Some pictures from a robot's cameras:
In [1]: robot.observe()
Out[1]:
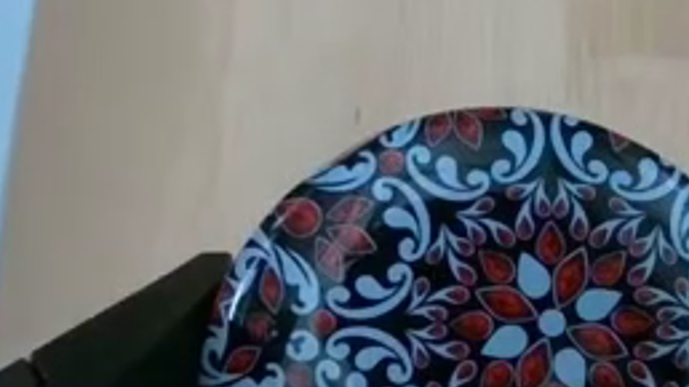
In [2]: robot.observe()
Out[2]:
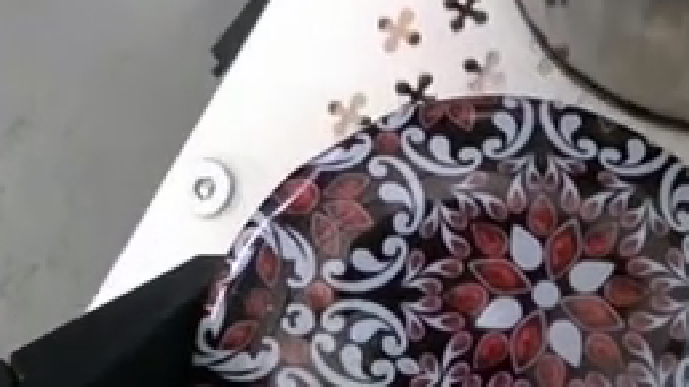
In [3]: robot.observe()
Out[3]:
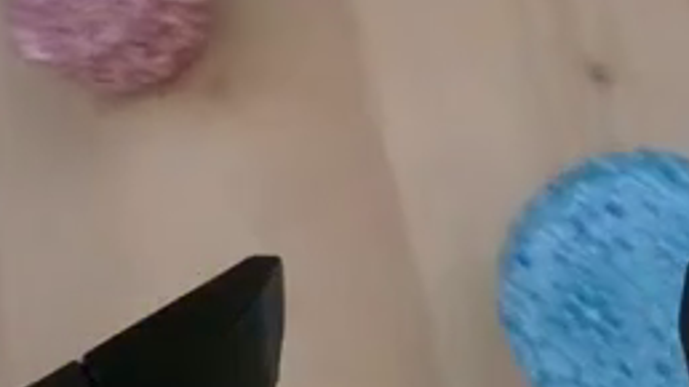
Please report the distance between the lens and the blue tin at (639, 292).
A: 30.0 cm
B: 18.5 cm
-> B
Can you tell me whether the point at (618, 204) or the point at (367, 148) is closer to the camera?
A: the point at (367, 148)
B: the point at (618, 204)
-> B
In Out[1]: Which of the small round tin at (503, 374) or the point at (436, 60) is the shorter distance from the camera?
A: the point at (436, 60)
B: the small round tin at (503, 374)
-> B
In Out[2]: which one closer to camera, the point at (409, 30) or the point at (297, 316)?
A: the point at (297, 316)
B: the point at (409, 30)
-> A
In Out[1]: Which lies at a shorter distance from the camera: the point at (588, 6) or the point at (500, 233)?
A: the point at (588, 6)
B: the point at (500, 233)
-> B
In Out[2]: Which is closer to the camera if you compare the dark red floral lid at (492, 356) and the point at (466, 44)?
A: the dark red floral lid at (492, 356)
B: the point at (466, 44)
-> A
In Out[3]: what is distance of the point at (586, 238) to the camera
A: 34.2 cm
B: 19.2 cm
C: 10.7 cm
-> B
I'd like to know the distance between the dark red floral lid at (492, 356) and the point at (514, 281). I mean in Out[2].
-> 0.8 cm
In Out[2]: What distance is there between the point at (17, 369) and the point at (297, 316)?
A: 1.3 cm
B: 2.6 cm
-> B
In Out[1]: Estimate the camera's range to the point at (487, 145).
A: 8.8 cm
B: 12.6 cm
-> A
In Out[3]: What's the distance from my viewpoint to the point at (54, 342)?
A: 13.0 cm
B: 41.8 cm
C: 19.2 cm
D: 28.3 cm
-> D
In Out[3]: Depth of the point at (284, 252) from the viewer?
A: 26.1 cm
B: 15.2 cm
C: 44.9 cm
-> A
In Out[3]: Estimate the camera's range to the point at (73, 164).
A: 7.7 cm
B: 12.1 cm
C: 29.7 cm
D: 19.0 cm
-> C
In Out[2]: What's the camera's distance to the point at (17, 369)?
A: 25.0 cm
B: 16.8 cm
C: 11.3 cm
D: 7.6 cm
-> D
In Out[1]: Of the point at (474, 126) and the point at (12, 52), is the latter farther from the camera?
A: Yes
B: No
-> A
